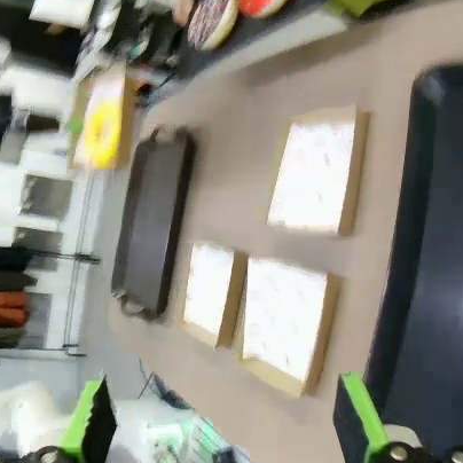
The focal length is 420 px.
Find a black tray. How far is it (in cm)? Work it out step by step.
Pixel: (163, 157)
Opposite edges: (134, 315), (168, 130)
Apparent span = √((168 - 134)² + (315 - 130)²) = 188 px
Actual span ≈ 41.7 cm
Depth = focal length × actual span / apparent span = 420 × 41.7 / 188 = 93.2 cm
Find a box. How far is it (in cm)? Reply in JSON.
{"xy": [319, 163], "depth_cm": 48.3}
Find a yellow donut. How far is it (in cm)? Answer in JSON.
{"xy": [102, 132], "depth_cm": 54.7}
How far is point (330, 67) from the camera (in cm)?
49.6
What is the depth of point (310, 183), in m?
0.491
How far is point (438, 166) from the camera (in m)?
0.353
